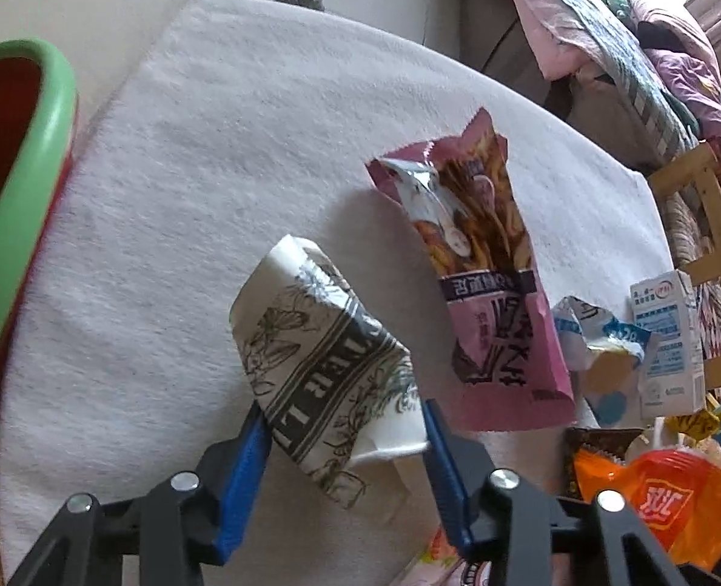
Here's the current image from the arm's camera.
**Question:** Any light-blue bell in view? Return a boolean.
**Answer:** false

